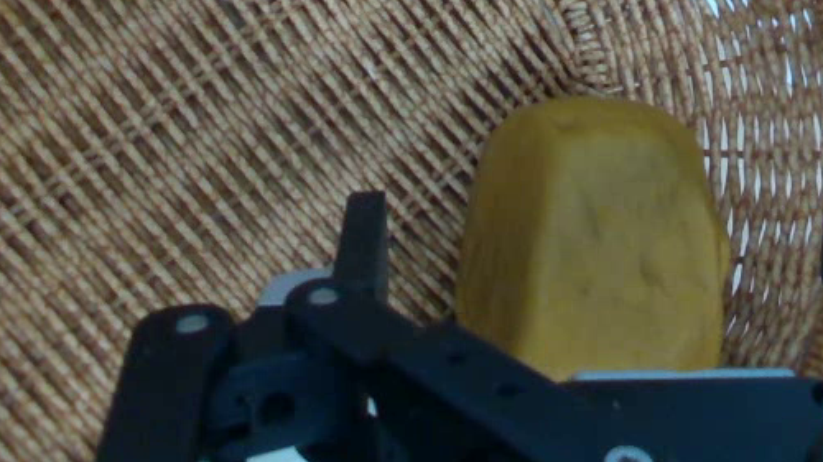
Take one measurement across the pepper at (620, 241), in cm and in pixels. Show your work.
Physical span ≈ 6.6 cm
Edges: (464, 229), (730, 250)
Apparent span = √((730 − 464)² + (250 − 229)²) = 267 px
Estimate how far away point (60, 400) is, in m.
0.232
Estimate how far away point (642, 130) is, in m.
0.227
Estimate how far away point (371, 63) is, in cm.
26.2
